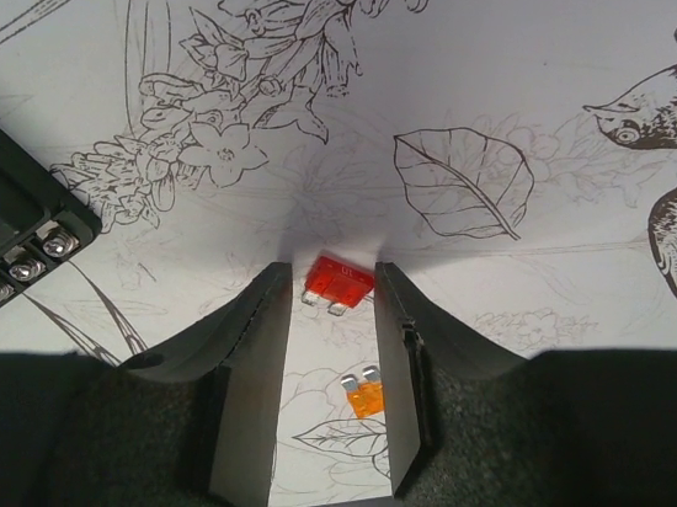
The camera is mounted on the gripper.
gripper aperture needed for the loose red fuse at pixel (337, 282)? Roughly is fine.

19 mm

What distance separates the loose orange fuse at pixel (363, 393) from the camera? Roughly is fine.

179 mm

